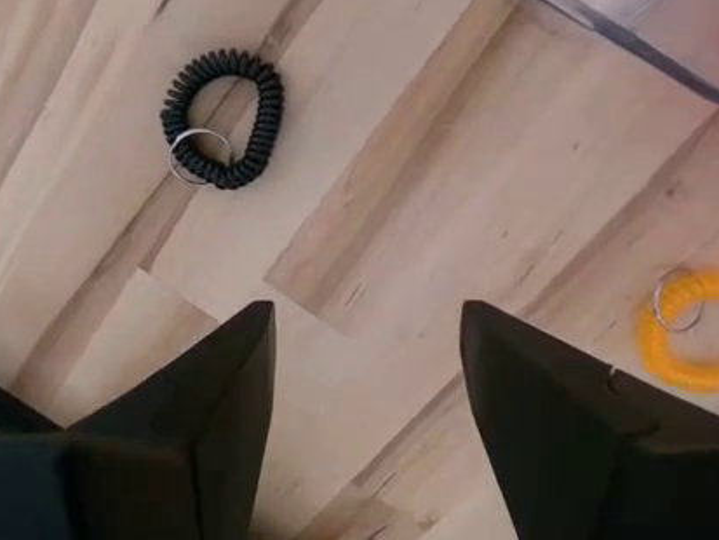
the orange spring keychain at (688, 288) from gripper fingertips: 17 centimetres.
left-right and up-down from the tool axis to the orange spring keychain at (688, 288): Right 13 centimetres / down 4 centimetres.
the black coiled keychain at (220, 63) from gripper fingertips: 14 centimetres.
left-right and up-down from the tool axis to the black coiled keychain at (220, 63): Left 5 centimetres / up 4 centimetres.
